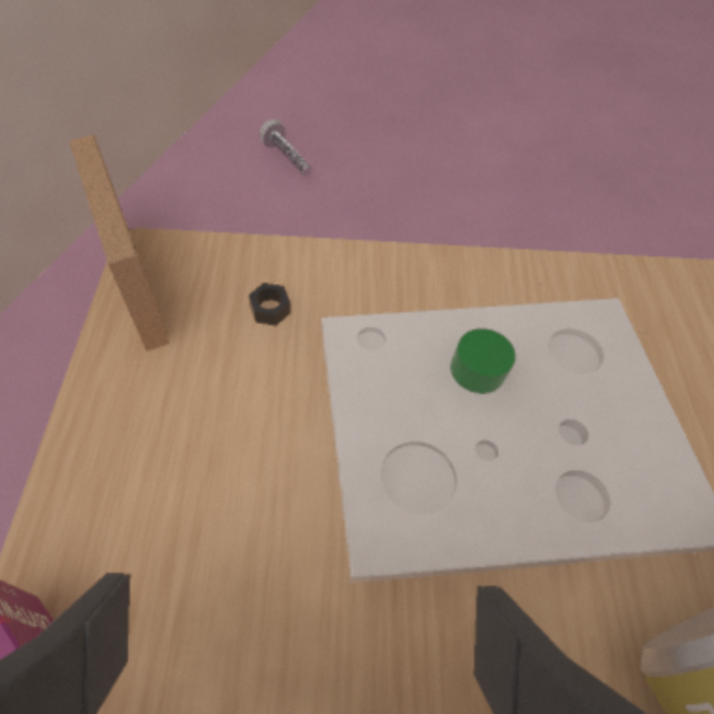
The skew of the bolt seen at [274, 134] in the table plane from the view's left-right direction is 56 degrees.
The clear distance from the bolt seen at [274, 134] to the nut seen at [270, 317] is 7.7 centimeters.
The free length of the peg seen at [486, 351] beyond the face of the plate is 1.3 centimeters.
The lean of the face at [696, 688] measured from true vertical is 9 degrees.
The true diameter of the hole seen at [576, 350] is 2.2 centimeters.
